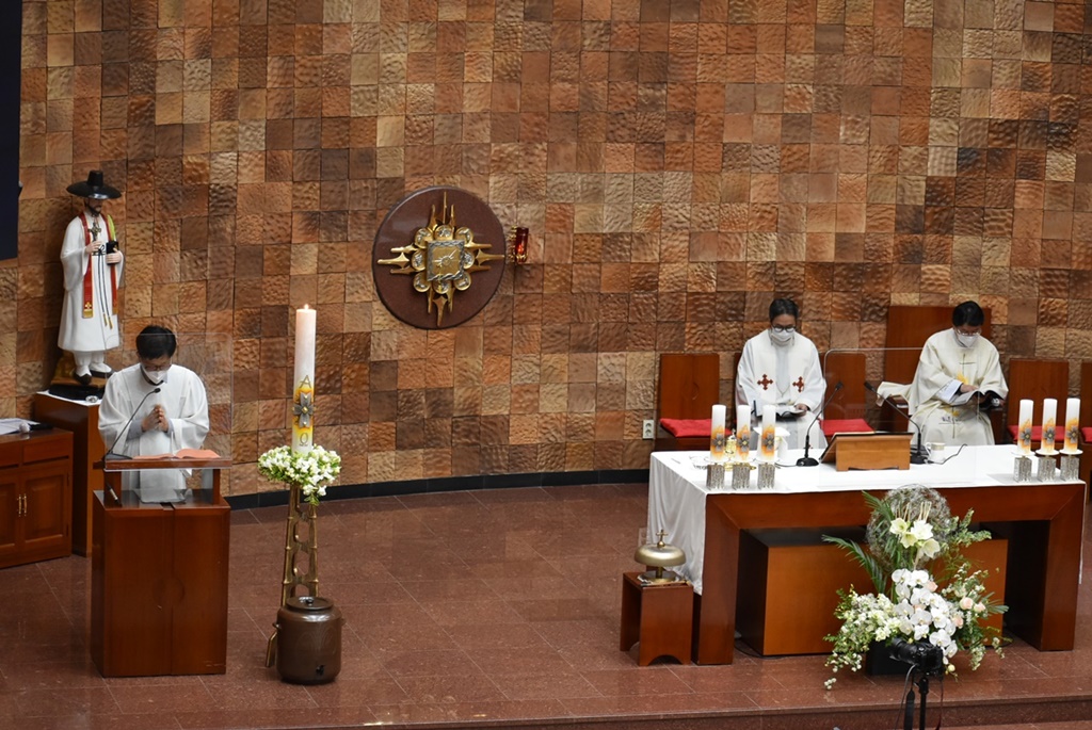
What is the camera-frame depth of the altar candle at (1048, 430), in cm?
1995.6
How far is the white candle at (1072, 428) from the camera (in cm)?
2039.6
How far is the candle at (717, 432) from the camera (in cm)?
1986.7
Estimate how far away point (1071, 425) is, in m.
20.36
